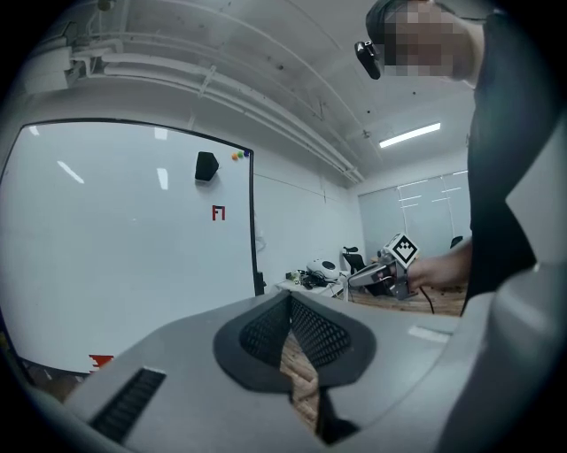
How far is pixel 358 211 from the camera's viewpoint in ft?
11.149

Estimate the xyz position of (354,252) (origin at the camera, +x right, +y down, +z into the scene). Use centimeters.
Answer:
(152.7, 59.4, 270.3)

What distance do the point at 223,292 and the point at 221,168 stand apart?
49.2 cm

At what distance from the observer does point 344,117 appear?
2182 millimetres

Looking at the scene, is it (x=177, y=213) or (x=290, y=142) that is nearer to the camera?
(x=177, y=213)

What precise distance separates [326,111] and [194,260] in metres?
3.108

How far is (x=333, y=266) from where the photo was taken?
1.635m

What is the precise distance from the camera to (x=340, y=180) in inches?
138.03

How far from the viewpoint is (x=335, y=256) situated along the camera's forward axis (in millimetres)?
2676

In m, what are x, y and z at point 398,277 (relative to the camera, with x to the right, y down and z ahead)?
(0.272, 0.125, 0.253)

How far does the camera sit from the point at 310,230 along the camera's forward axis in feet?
7.460

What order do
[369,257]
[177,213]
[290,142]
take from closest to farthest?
1. [177,213]
2. [290,142]
3. [369,257]

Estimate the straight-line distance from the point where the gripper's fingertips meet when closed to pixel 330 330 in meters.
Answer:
0.052

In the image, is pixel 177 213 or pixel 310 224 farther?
pixel 310 224

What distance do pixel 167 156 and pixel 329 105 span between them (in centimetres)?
295.0

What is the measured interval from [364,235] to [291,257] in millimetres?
2434

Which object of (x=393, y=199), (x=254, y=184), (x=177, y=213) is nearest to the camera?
(x=177, y=213)

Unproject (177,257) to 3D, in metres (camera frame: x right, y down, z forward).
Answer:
(-0.349, 0.103, 0.361)

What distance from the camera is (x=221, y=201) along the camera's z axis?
489 millimetres

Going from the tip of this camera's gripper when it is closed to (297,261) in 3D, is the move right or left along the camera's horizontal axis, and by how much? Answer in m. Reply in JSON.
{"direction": "right", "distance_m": 0.175}

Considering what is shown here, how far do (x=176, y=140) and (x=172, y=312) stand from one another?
24.37 inches

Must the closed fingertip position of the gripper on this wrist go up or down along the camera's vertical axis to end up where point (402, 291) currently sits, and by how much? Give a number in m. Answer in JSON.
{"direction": "down", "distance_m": 0.113}

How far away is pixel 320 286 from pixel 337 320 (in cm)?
147.3

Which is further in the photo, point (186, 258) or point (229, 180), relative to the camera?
point (229, 180)

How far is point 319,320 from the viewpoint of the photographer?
7.1 centimetres

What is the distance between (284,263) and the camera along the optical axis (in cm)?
180.3

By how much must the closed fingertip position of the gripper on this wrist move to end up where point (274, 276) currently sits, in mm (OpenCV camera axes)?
(-148, 607, 1550)
